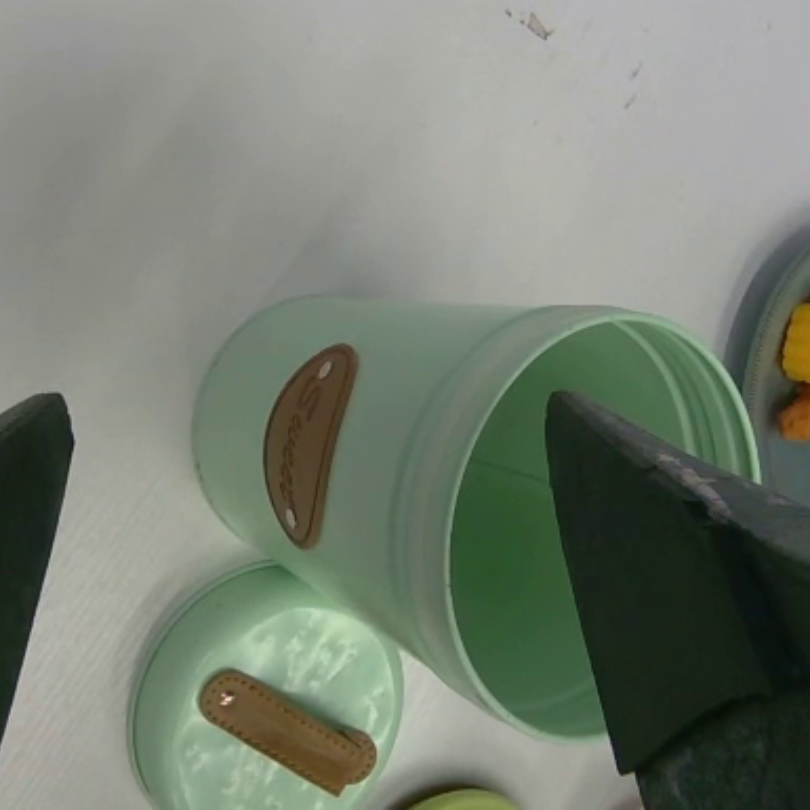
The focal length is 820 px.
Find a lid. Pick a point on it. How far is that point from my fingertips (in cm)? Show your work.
Where the fingertips would meet: pixel (302, 409), depth ≈ 14.9 cm
Lid: pixel (268, 693), depth ≈ 29.2 cm
Ahead = object depth − fingertip depth = 29.2 − 14.9 = 14.3 cm
Right of the fingertips ≈ -1.5 cm
Down from the fingertips ≈ 12.0 cm
Straight-line distance = √(ahead² + right² + down²) = √(14.3² + (-1.5)² + 12.0²) = 18.7 cm
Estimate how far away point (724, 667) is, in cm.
8.3
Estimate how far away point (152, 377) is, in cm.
29.7
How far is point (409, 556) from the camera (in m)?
0.182
